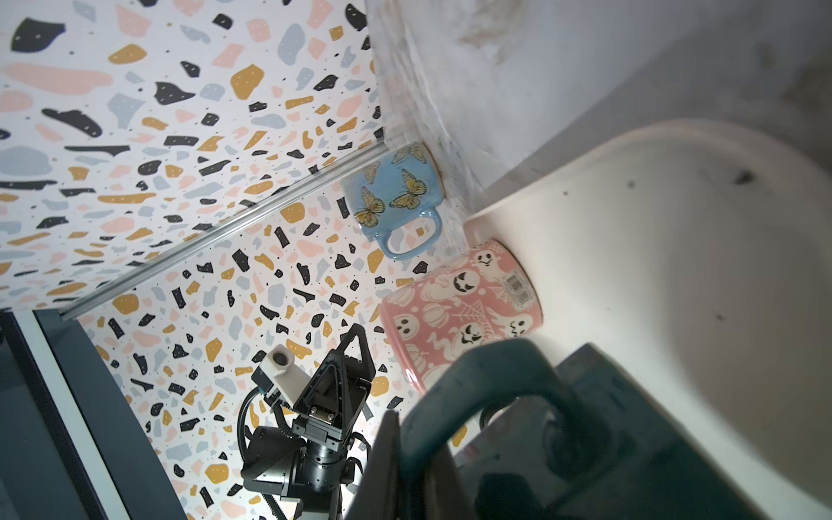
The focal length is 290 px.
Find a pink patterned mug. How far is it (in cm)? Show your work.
Location: (472, 306)
Opposite edges: (394, 350), (525, 275)
Apparent size = √((525 - 394)² + (350 - 275)²) = 151 px
Physical size ≈ 11.5 cm
Distance from the camera = focal length × physical size / apparent size = 290 × 11.5 / 151 = 22.1 cm
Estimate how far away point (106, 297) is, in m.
0.779
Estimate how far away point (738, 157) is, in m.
0.069
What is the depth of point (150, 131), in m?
0.416
